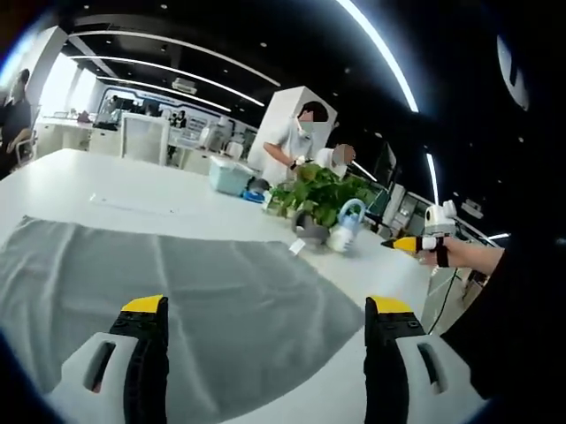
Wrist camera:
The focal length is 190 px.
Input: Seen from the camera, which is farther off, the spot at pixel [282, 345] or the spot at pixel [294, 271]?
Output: It would be the spot at pixel [294, 271].
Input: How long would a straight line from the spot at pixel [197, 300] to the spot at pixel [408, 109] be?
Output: Close to 3.373 meters.
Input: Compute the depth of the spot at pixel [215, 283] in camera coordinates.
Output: Maybe 0.280 meters.
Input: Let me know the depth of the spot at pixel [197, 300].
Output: Close to 0.228 meters.
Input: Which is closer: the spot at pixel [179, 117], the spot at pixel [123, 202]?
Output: The spot at pixel [123, 202] is nearer the lens.
